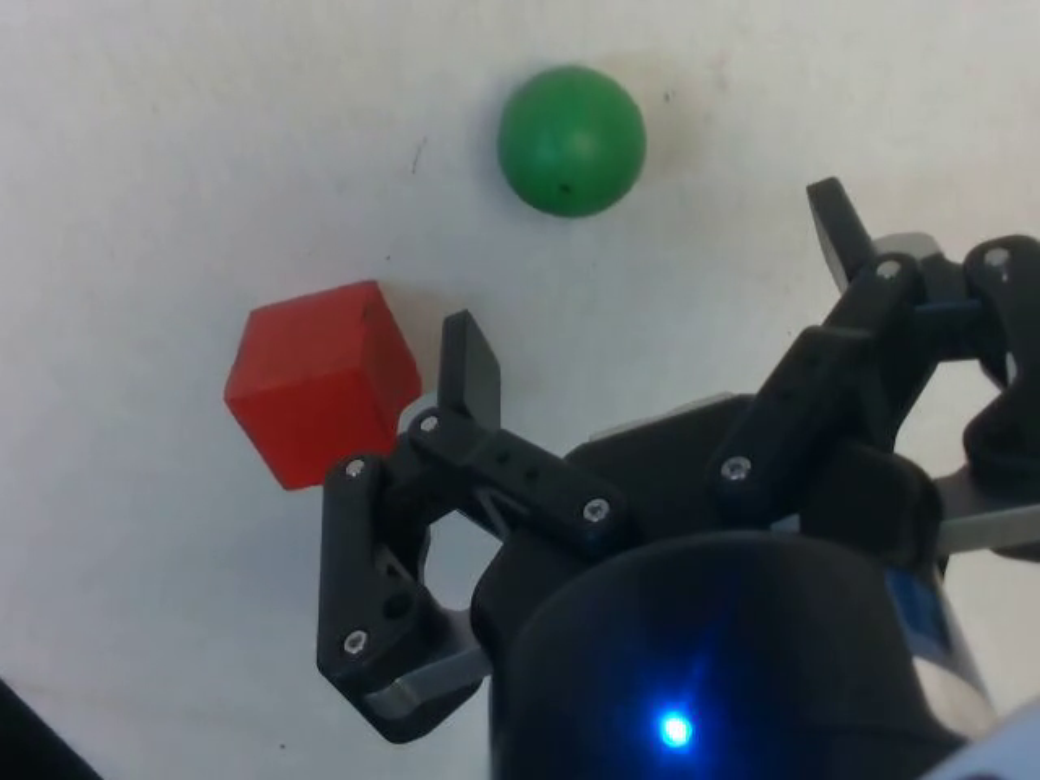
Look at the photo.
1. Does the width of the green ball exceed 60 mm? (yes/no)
no
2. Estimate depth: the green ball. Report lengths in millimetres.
The green ball sits about 279 mm away.
